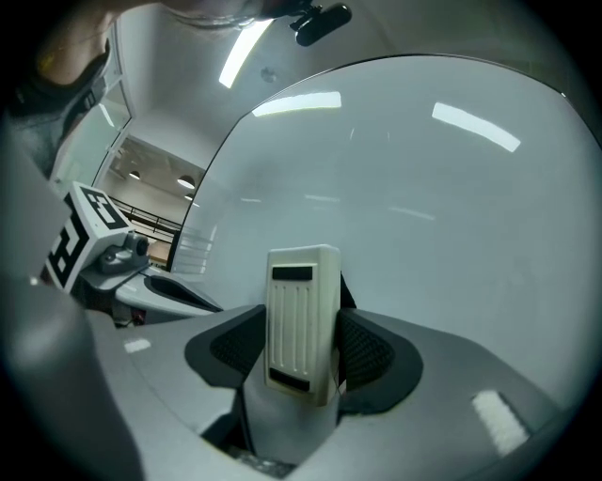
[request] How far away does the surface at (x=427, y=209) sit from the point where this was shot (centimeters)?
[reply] 10 cm
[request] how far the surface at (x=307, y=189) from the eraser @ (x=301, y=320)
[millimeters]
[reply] 151 mm
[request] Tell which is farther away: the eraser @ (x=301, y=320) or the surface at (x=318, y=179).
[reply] the surface at (x=318, y=179)
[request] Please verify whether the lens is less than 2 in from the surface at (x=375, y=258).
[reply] no
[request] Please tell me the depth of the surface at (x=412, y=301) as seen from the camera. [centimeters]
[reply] 9 cm
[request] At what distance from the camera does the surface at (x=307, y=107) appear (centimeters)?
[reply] 25 cm
